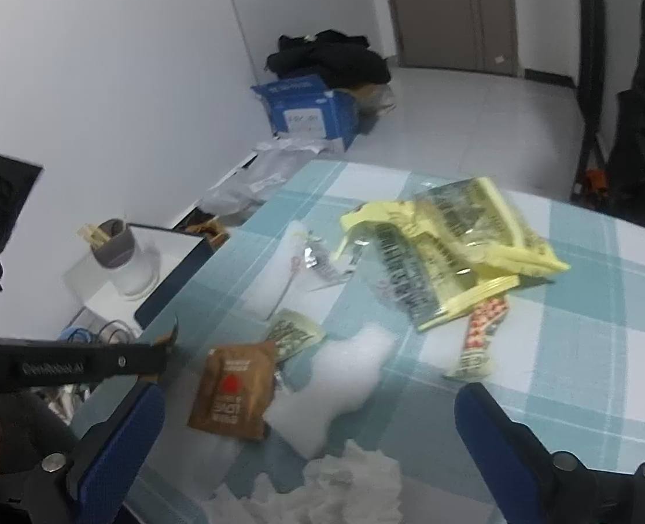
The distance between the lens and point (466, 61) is 199.2 cm.
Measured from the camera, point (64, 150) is 69.1 cm away.
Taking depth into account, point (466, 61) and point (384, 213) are 235.2 cm apart.
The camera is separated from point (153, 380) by 20.5 cm.
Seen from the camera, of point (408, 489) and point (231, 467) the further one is point (231, 467).
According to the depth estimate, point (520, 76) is 184.4 cm from the camera.
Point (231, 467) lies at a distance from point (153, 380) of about 7.6 cm.
